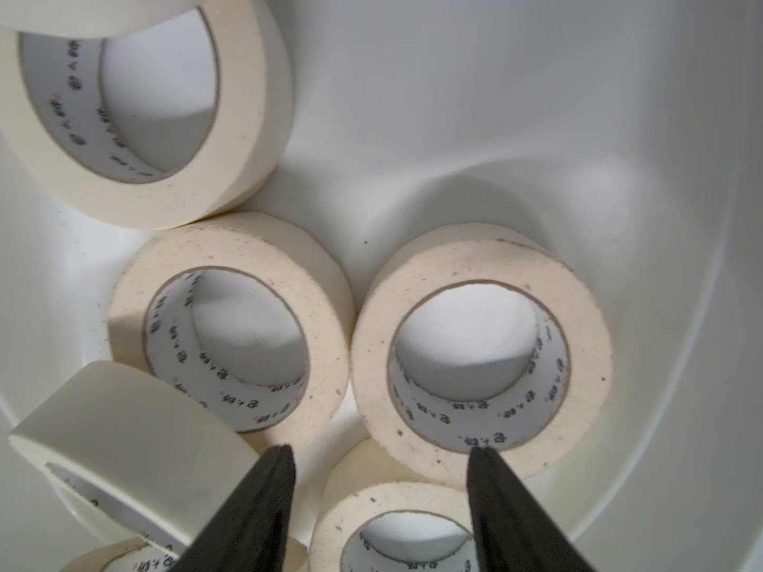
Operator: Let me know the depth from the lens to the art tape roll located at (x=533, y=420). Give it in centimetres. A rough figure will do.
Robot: 17 centimetres
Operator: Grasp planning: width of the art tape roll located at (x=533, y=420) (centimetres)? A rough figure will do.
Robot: 12 centimetres
